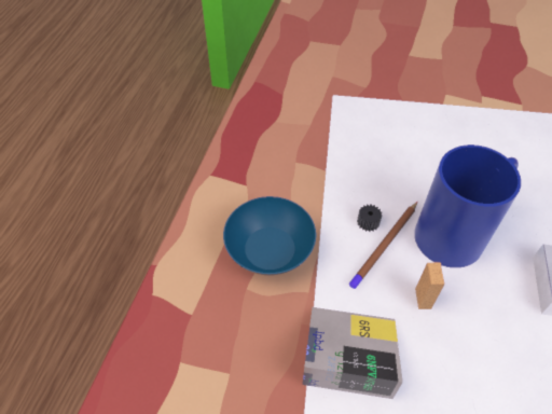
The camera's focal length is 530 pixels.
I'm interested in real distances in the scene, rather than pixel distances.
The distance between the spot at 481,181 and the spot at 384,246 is 11.8cm.
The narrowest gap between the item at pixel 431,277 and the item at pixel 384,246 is 4.7cm.
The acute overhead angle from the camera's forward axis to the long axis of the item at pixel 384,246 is 38 deg.
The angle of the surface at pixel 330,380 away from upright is 0 deg.
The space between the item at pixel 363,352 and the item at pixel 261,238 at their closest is 4.2cm.
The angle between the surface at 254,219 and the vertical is 41 deg.
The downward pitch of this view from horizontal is 54 deg.
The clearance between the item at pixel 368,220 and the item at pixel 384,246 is 1.3cm.
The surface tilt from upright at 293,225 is 41 deg.
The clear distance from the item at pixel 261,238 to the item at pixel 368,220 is 5.7cm.
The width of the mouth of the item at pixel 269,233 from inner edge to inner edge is 9.2cm.
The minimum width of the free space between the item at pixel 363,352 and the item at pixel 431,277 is 2.6cm.
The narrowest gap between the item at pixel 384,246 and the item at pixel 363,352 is 2.5cm.
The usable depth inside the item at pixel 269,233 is 2.8cm.
